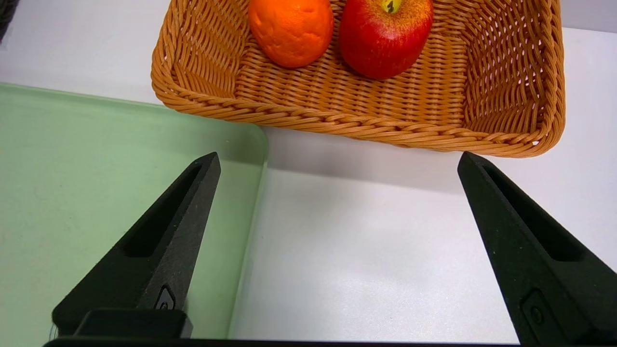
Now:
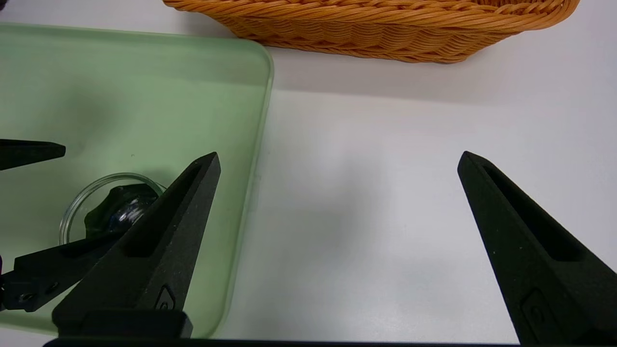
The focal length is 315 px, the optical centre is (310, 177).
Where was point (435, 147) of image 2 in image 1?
[424, 236]
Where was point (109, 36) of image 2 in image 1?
[104, 103]
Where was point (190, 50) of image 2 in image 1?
[186, 123]
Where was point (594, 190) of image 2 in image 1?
hidden
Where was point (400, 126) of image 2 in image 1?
[392, 213]
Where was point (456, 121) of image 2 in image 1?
[445, 209]
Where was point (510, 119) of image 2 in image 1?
hidden
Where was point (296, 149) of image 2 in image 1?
[289, 234]
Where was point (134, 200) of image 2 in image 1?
hidden
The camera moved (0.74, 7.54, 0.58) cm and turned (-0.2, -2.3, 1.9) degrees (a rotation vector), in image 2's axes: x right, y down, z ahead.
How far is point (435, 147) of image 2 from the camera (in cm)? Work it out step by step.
Same point in image 1: (424, 236)
Lens distortion: small
Corrected for the turn = (424, 236) rotated by (0.2, 2.3, -1.9) degrees = (440, 232)
Disparity in y = 232 - 147 = 85 px
Pixels from centre = 232 - 177 = 55 px
Depth = (focal length · move down - pixels from centre · move ahead) / disparity = (315 · 7.54 - 55 · 0.58) / 85 = (2375.1 - 31.9) / 85 = 2343.2 / 85 = 27.6 cm
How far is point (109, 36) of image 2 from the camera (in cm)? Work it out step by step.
Same point in image 1: (104, 103)
Lens distortion: small
Corrected for the turn = (104, 103) rotated by (0.2, 2.3, -1.9) degrees = (119, 110)
Disparity in y = 110 - 36 = 74 px
Pixels from centre = 110 - 177 = -67 px
Depth = (focal length · move down - pixels from centre · move ahead) / disparity = (315 · 7.54 - (-67) · 0.58) / 74 = (2375.1 - (-38.86)) / 74 = 2413.96 / 74 = 32.6 cm
